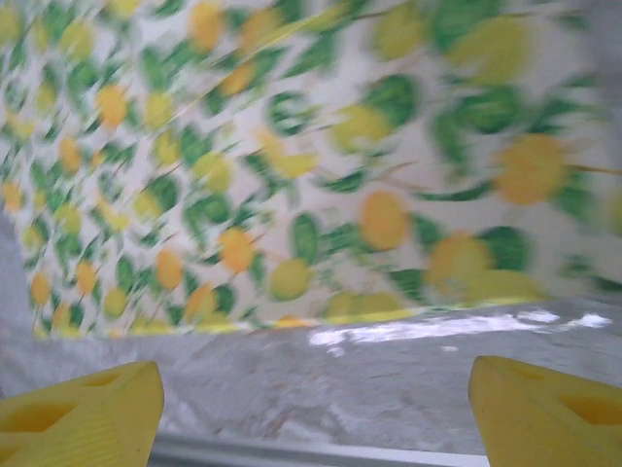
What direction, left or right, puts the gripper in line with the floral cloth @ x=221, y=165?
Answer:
I'd say left.
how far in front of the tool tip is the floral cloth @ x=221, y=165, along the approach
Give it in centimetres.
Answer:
The floral cloth @ x=221, y=165: 11.7 centimeters.
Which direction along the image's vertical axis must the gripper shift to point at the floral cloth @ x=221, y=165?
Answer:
Up, toward the floral cloth @ x=221, y=165.
